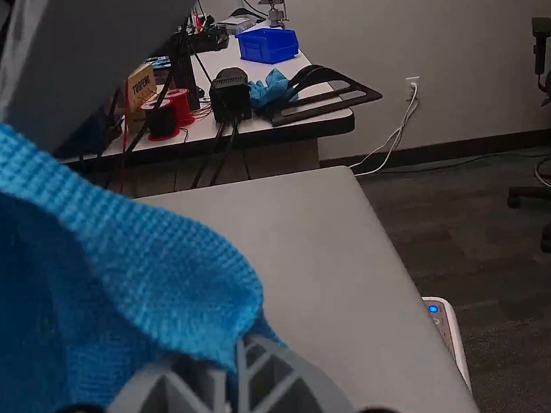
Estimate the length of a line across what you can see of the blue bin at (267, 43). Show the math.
Real size ≈ 17.8 cm
Edge pixels: (240, 49), (297, 41)
Apparent size = √((297 − 240)² + (49 − 41)²) = 58 px
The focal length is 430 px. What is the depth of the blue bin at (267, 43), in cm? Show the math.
Depth = focal length × real size / apparent size = 430 × 17.8 / 58 = 132.0 cm
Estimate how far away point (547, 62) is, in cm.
216.7
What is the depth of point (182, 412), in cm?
8.9
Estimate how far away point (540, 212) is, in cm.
194.9
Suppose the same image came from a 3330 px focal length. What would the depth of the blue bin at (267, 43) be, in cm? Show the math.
Depth = focal length × real size / apparent size = 3330 × 17.8 / 58 = 1022.0 cm
